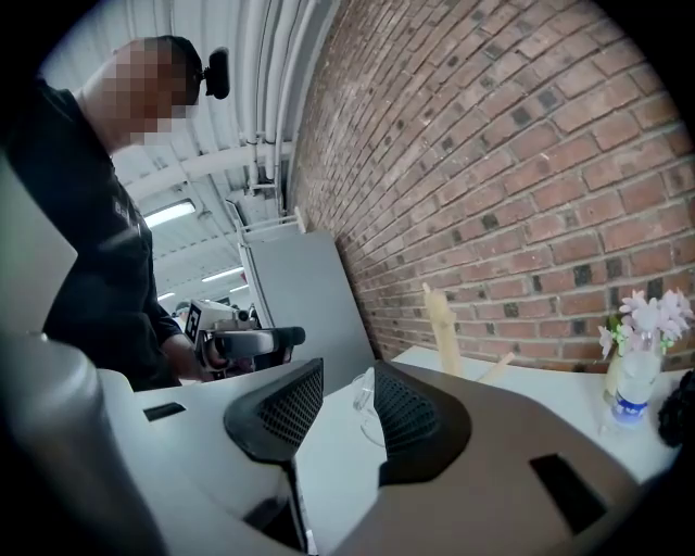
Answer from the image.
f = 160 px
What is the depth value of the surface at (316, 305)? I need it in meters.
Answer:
Approximately 0.91 m.
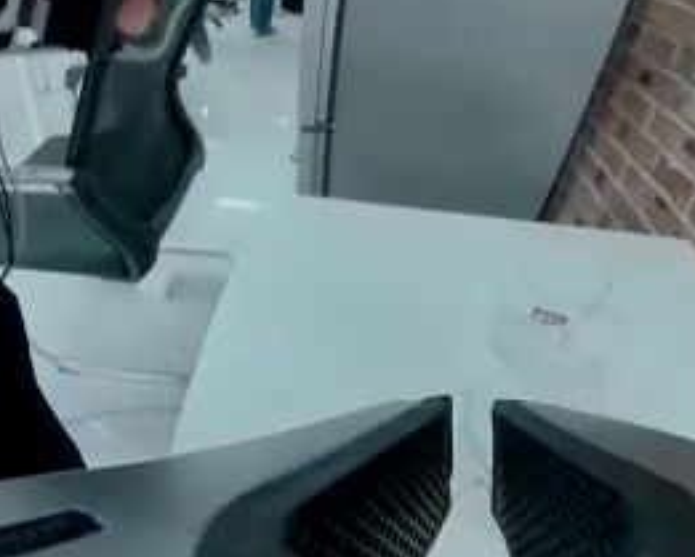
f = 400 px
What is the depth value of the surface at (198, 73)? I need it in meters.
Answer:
Approximately 2.26 m.
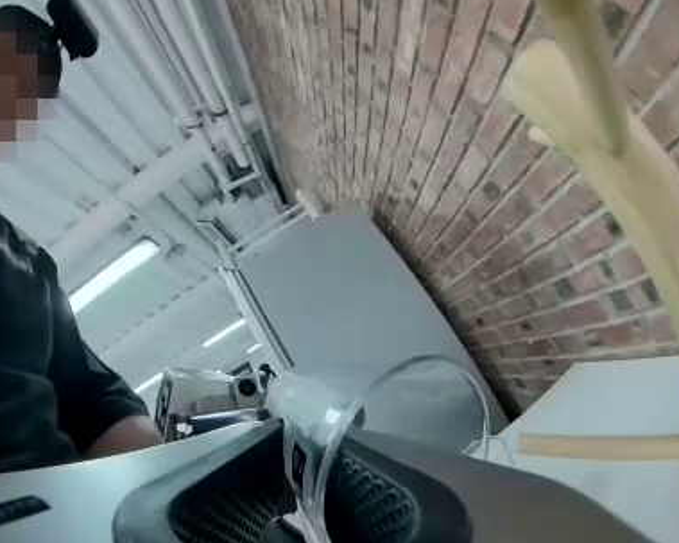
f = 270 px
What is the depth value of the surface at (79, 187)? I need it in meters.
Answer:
Approximately 1.41 m.
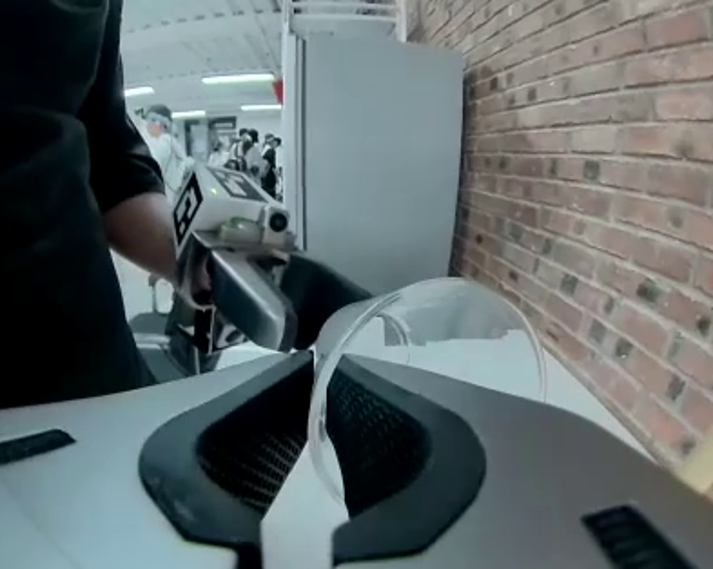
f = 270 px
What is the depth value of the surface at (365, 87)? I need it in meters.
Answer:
Approximately 0.65 m.
